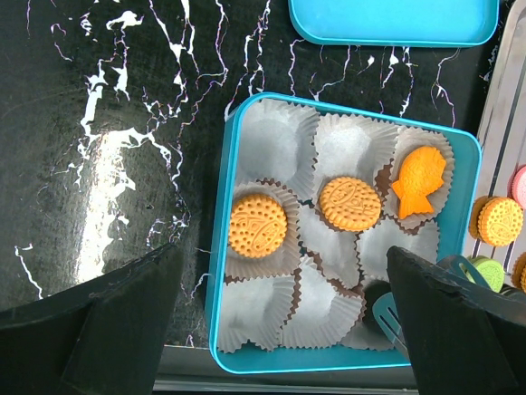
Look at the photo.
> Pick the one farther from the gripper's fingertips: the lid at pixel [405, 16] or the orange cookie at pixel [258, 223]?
the lid
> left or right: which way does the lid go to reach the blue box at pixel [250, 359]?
left
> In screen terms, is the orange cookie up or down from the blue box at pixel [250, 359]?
up
